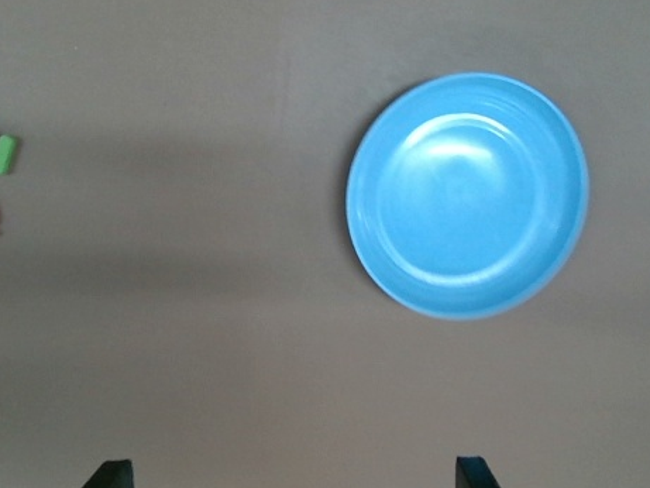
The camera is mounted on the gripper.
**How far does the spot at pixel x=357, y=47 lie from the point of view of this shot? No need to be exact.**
17 in

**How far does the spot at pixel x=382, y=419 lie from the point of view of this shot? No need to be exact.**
20 in

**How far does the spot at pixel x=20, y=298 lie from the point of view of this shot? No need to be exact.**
18 in

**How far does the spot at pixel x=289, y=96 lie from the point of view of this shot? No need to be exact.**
17 in

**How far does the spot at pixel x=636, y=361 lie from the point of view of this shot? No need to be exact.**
20 in

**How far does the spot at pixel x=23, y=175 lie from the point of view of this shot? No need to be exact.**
17 in

